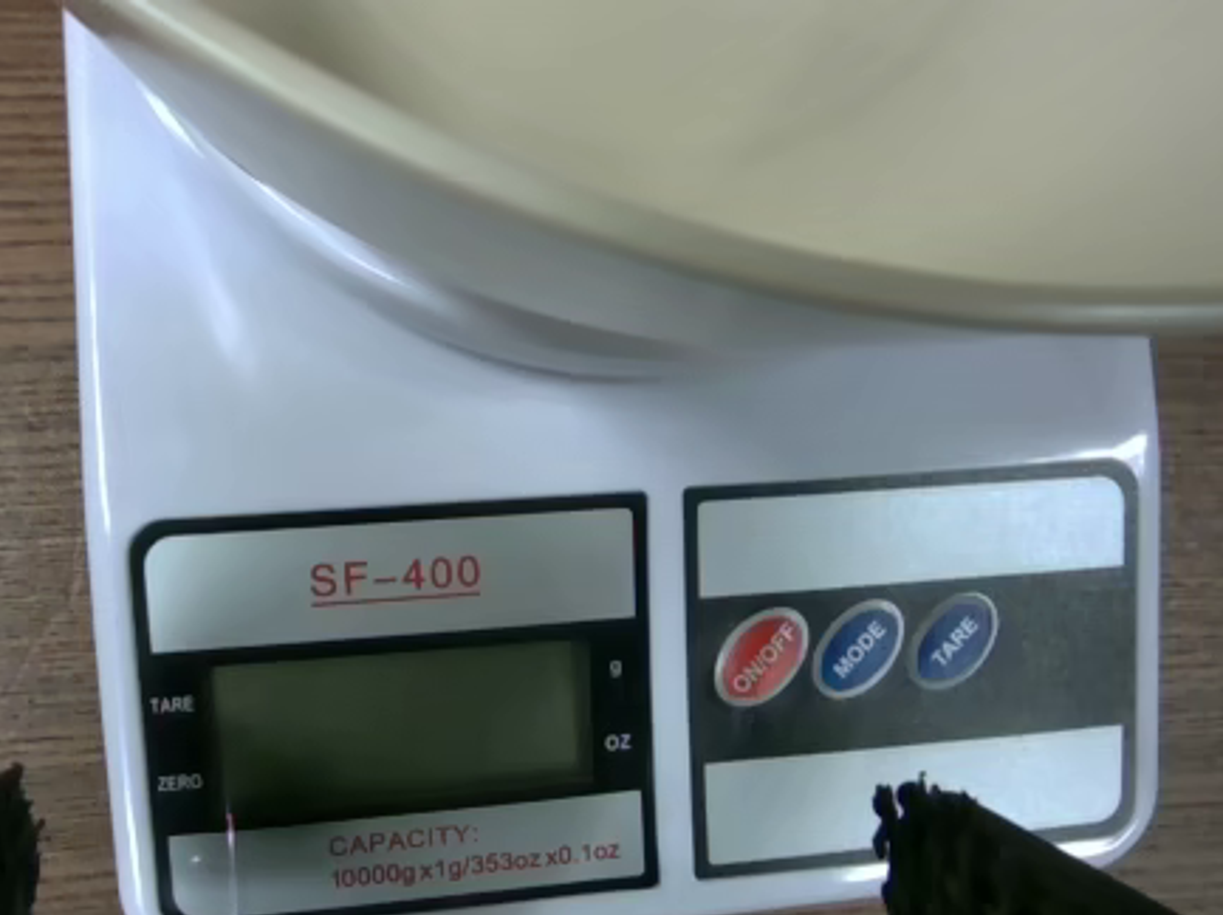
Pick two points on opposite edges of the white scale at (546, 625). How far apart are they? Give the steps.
Actual size: about 15.0 cm
Opposite edges: (88, 498), (1155, 455)
Size in pixels = sqrt((1155 - 88)^2 + (498 - 455)^2) = 1068 px
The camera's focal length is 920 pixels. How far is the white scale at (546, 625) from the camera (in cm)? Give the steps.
Depth = focal length * actual size / size in pixels = 920 * 15.0 / 1068 = 12.9 cm
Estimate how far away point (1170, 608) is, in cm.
15.7
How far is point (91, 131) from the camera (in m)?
0.12
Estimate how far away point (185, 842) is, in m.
0.12
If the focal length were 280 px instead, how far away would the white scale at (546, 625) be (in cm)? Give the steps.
Depth = focal length * actual size / size in pixels = 280 * 15.0 / 1068 = 3.9 cm
